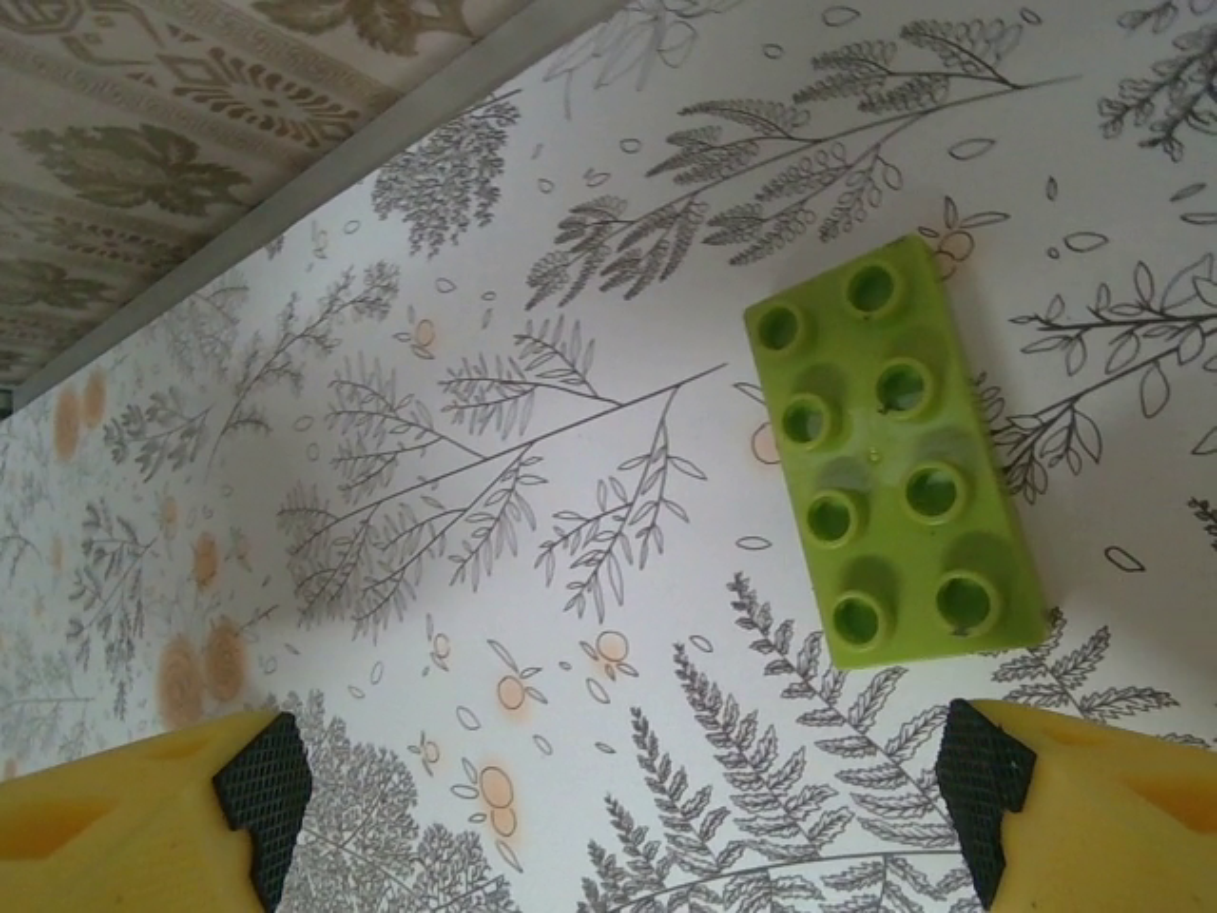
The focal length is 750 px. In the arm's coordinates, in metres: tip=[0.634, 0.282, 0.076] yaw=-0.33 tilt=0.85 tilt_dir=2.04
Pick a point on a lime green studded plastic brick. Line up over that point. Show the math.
Lime green studded plastic brick: pixel (919, 560)
Spot straight below the gripper: (801, 676)
Offset right in the picture ≈ 0.026 m
Offset up in the picture ≈ 0.020 m
Picture right, in the arm's axes = (cos(yaw), sin(yaw)) = (cos(-0.33), sin(-0.33)) = (0.946, -0.324)
Picture up, in the arm's axes = (-sin(yaw), cos(yaw)) = (0.324, 0.946)
Move = offset right * picture right + offset up * picture up = 0.026 * (0.946, -0.324) + 0.020 * (0.324, 0.946) = (0.031, 0.010) m
Target = tip + move = (0.634, 0.282) + (0.031, 0.010) = (0.665, 0.292) m
Length of the move = sqrt(0.031^2 + 0.010^2) = 0.033 m
Lined up before moving (within 0.02 m)? 0.033 >= 0.02, so no
